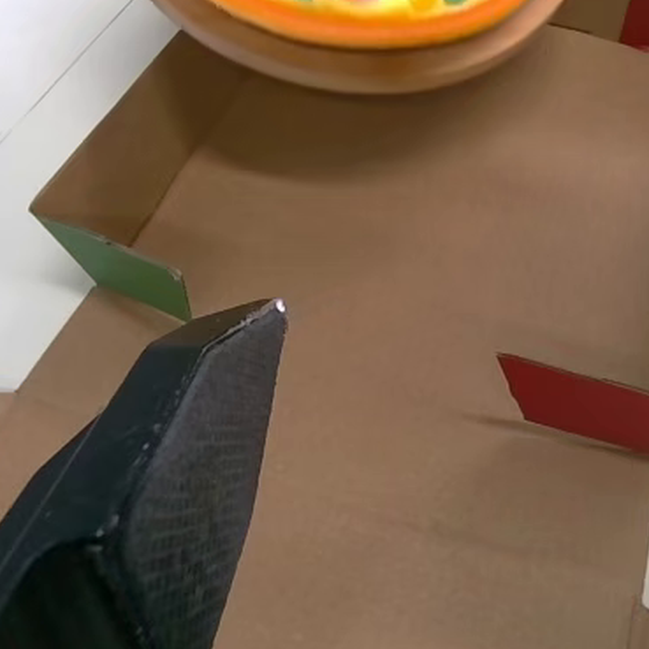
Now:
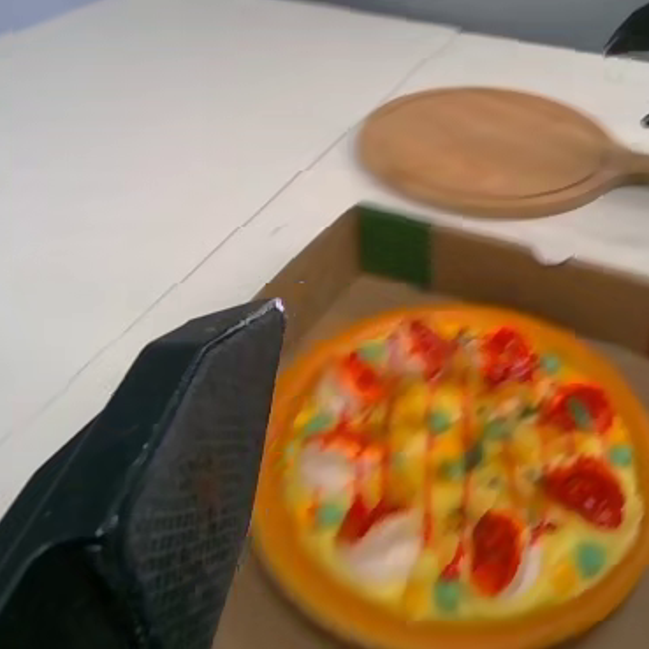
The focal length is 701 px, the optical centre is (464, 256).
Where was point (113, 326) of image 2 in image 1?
[56, 38]
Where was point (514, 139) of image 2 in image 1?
out of view
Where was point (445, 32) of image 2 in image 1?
out of view
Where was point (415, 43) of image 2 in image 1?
out of view
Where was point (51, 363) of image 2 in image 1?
out of view
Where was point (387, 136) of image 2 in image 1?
out of view
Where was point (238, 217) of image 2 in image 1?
out of view
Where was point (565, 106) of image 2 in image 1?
out of view
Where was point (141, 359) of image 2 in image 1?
on the gripper
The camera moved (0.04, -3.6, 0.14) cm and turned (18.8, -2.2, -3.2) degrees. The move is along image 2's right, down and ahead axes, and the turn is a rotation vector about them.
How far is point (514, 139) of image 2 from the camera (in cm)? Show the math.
Match in image 1: out of view, so can't triangulate
Estimated depth ≈ 53.2 cm
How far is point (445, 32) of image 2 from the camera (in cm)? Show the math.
Match in image 1: out of view, so can't triangulate
Estimated depth ≈ 74.8 cm
